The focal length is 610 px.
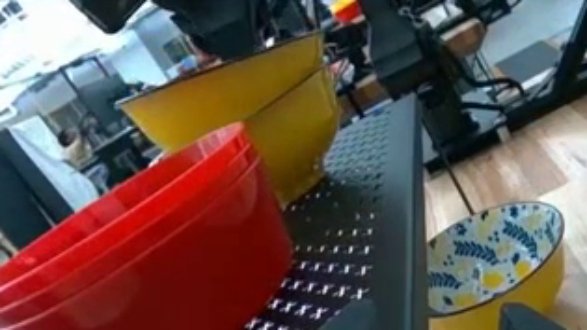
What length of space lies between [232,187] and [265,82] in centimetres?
12.9

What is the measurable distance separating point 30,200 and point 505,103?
3869mm

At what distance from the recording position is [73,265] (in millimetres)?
190

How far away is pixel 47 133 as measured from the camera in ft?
13.630

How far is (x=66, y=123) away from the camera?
416.5 cm

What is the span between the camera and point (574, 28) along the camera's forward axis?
661mm

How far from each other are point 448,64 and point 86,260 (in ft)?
1.921

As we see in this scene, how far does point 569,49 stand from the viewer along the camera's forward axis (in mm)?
664

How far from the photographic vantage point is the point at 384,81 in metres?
0.680

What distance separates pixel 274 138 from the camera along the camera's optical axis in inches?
13.30

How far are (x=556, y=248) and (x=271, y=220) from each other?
195 millimetres

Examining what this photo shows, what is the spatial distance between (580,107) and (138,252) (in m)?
0.559

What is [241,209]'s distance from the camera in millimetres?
215

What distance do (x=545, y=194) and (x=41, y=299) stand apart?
408mm

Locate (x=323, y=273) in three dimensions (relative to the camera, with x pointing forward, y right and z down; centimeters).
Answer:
(20.6, 1.1, 3.7)

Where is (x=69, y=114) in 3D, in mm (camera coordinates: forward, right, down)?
(4169, -1395, -304)

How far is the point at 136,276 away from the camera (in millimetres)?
193

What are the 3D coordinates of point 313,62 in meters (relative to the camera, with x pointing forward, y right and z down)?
(0.347, 0.013, -0.056)
